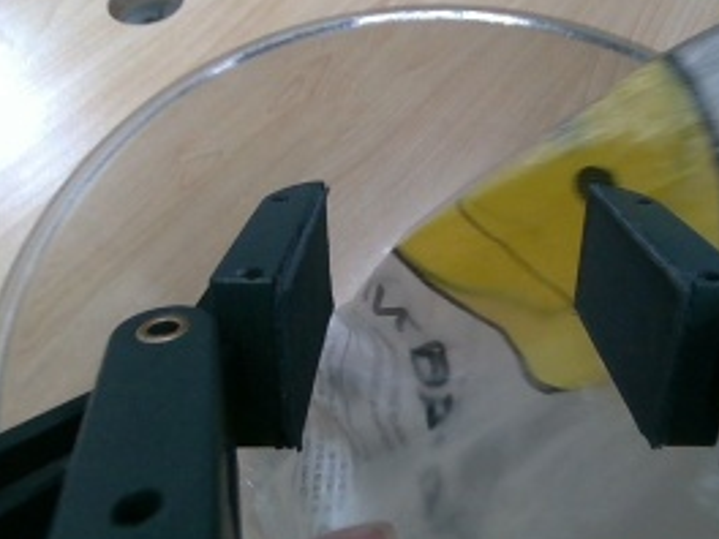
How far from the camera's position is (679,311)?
0.242 ft

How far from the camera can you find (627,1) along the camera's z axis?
38.6 centimetres

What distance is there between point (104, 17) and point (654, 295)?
1.364 ft

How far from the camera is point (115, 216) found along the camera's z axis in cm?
13.3

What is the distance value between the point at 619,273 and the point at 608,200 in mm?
14

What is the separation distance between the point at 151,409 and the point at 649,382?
0.066 m

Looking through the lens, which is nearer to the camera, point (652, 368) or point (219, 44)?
point (652, 368)

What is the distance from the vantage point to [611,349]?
0.097 metres

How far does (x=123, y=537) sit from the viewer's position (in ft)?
0.163

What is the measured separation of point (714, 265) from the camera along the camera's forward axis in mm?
76

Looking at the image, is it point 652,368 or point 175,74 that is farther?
point 175,74

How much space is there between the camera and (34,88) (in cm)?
36.7

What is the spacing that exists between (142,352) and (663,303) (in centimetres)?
6.8

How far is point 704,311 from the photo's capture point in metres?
0.073

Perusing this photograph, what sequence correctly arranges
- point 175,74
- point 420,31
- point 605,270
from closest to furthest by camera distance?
point 605,270
point 420,31
point 175,74

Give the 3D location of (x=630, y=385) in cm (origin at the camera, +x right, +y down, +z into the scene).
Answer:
(4.3, 1.8, 9.0)

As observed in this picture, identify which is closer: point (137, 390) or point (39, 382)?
point (137, 390)

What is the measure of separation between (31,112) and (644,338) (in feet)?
1.215

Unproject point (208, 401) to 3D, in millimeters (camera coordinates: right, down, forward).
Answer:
(-16, 14, 64)

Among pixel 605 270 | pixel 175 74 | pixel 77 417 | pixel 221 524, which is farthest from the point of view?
pixel 175 74

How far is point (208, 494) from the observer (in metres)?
0.053

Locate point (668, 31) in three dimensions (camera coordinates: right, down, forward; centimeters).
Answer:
(20.7, -16.0, 36.9)
